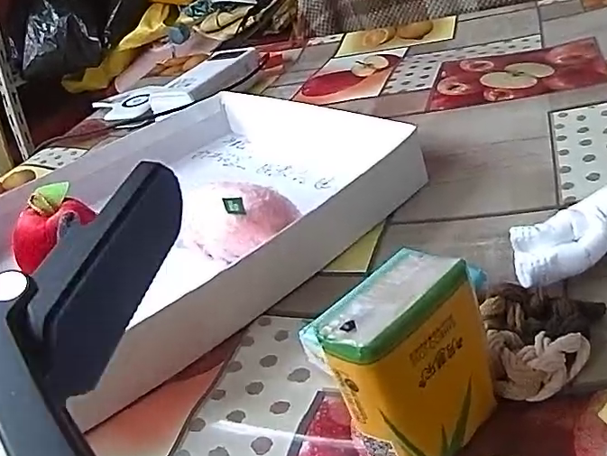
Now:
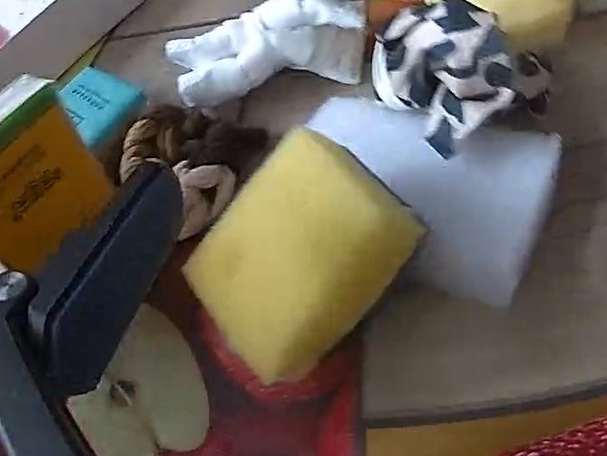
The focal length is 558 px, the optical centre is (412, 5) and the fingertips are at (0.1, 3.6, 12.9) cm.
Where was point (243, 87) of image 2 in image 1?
[583, 266]
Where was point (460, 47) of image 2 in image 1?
out of view
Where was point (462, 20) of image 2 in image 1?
out of view
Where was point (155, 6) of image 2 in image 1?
[436, 195]
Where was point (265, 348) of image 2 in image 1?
out of view
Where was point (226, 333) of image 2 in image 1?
out of view
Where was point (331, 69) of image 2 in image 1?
out of view
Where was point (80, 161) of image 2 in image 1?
[476, 331]
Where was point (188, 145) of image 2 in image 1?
[538, 318]
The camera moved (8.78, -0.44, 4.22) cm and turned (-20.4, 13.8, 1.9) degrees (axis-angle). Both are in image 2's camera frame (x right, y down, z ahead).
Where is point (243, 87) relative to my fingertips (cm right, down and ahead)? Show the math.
Same point in image 1: (583, 266)
Lens distortion: too large to triangulate
Estimated depth ≈ 21.7 cm
Right of the camera ≈ -6.8 cm
Down from the camera ≈ 3.3 cm
Offset = (right, down, depth) - fingertips = (-6.8, 3.3, 21.7) - (0.1, 3.6, 12.9) = (-6.9, -0.3, 8.8) cm
Would closing now pinch that exact spot? no
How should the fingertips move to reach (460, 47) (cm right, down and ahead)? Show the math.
Same point in image 1: out of view, so can't triangulate
Estimated depth ≈ 16.4 cm
Right of the camera = (x - centre x) · depth / focal length = (460 - 412) · 16.4 / 558 = 1.4 cm
Down from the camera = (y - centre y) · depth / focal length = (47 - 5) · 16.4 / 558 = 1.2 cm
Offset = (right, down, depth) - fingertips = (1.4, 1.2, 16.4) - (0.1, 3.6, 12.9) = (1.3, -2.4, 3.5) cm
Would closing now pinch that exact spot? no
